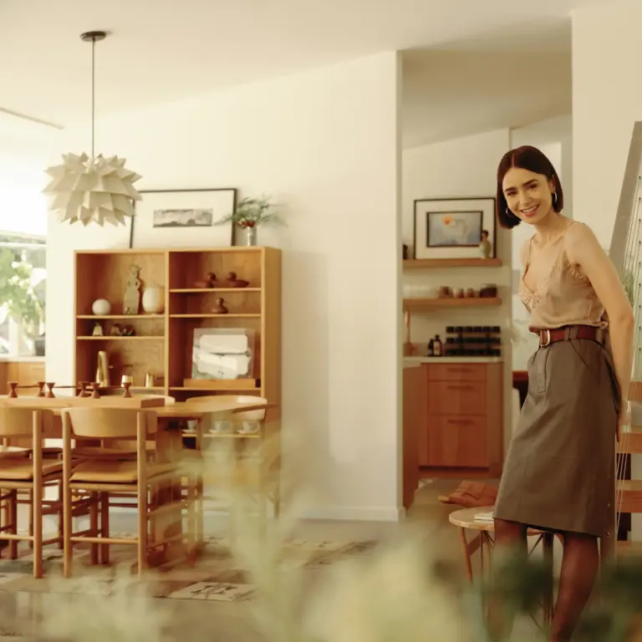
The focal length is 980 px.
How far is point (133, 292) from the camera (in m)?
6.938
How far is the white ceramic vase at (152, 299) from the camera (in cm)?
684.0
